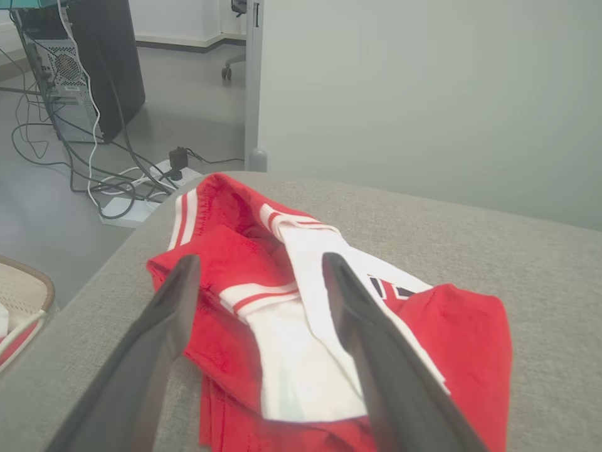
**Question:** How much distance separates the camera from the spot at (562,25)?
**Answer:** about 412 millimeters

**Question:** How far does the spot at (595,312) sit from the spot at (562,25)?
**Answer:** about 376 millimeters

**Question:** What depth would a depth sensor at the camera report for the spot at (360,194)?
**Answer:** about 375 millimeters

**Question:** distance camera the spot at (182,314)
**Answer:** about 78 millimeters

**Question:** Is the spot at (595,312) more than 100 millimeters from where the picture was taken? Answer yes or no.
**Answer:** yes

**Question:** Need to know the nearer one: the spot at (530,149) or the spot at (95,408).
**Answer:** the spot at (95,408)

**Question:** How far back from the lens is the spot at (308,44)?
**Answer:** about 492 millimeters

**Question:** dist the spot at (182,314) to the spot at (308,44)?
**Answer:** about 520 millimeters

